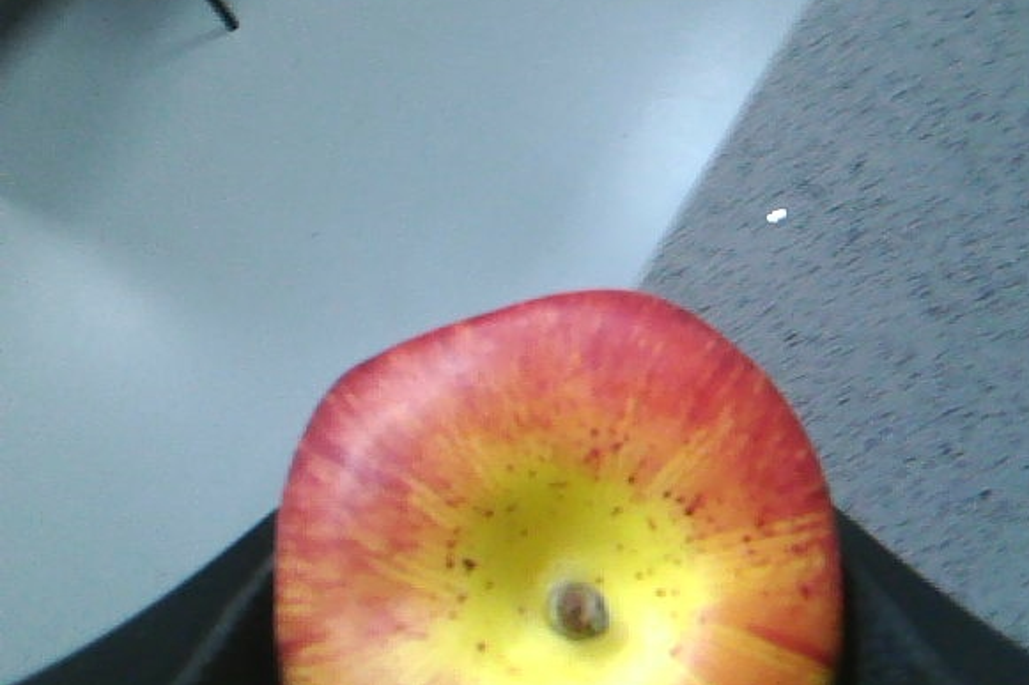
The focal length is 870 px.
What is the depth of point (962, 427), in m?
0.326
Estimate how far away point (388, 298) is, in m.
1.285
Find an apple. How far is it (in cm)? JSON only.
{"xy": [560, 581], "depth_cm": 9.4}
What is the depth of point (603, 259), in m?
1.284
